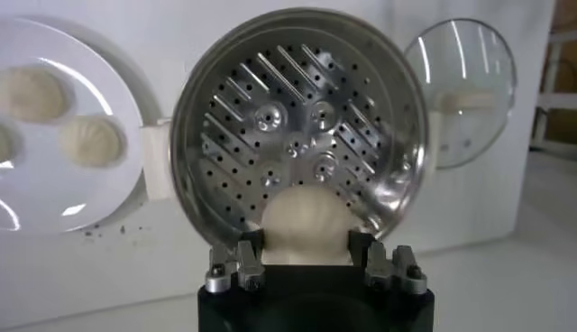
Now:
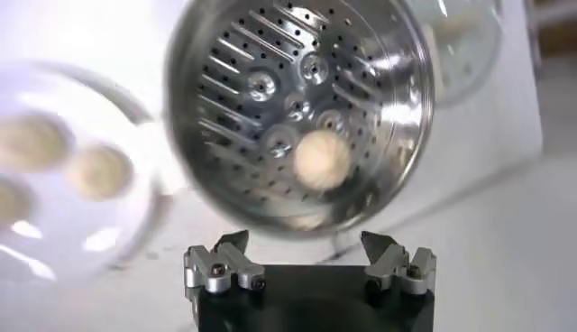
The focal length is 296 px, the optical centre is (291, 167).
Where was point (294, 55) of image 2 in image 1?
[307, 98]
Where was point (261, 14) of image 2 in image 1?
[287, 52]
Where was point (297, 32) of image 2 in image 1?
[317, 78]
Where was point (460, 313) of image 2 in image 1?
out of view
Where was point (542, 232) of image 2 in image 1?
out of view
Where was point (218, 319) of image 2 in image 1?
on the gripper
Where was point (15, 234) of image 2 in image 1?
out of view
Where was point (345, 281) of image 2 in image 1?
on the gripper
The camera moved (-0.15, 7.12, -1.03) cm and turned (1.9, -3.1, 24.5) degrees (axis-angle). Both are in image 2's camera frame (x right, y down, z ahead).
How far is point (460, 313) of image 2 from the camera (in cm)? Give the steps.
Same point in image 1: out of view, so can't triangulate
Estimated depth ≈ 51.9 cm
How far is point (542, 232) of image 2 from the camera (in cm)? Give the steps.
Same point in image 1: out of view, so can't triangulate
Estimated depth ≈ 56.6 cm
